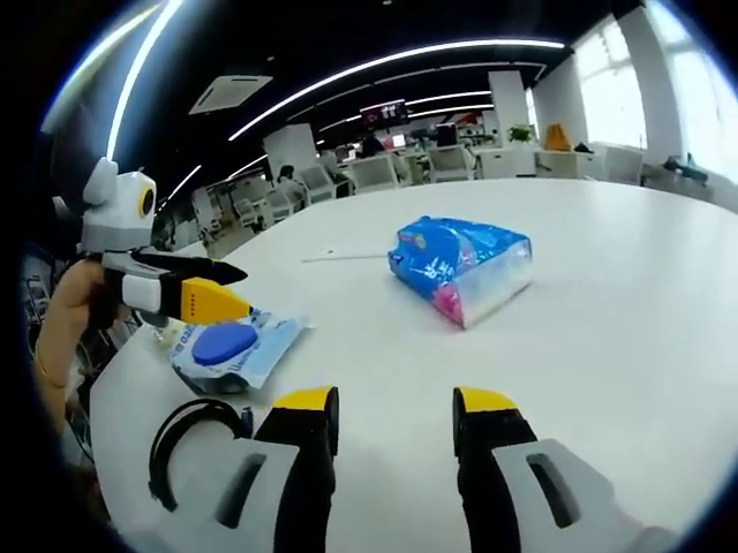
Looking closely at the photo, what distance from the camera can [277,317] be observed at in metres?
0.27

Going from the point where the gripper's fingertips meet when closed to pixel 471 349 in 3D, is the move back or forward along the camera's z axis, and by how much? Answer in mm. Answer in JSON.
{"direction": "forward", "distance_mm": 64}

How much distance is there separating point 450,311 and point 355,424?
122 mm

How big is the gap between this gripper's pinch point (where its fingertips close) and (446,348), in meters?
0.08

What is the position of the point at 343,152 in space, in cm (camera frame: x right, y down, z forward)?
(-78.4, -200.3, 340.1)

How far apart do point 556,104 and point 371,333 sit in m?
5.71

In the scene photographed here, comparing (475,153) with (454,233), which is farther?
(475,153)

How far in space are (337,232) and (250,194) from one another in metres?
5.46

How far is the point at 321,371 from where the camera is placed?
7.96 inches

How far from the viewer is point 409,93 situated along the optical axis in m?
4.20

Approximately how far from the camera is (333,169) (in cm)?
296.4

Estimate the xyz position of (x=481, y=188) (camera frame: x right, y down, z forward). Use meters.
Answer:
(0.275, -0.287, 0.689)

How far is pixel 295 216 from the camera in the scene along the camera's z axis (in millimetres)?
927

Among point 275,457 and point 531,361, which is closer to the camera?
point 275,457

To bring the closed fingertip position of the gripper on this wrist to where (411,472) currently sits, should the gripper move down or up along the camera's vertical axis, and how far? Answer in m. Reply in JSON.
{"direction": "down", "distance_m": 0.062}

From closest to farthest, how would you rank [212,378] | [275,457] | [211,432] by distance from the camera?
[275,457]
[211,432]
[212,378]

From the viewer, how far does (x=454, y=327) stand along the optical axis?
0.22 meters

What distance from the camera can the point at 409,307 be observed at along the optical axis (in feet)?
0.85

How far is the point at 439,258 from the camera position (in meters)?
0.22

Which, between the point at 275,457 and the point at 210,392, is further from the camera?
the point at 210,392

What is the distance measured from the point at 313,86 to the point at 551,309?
4.82 m

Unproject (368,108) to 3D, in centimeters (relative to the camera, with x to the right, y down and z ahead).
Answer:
(-36.3, -252.5, 293.8)

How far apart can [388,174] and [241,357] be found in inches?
97.29

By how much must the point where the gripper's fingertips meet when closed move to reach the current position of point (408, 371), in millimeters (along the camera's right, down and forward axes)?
(1, 18, 59)

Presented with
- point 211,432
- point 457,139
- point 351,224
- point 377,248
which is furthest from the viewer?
point 457,139

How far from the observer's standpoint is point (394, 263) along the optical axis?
0.29m

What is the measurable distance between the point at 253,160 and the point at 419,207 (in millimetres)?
5678
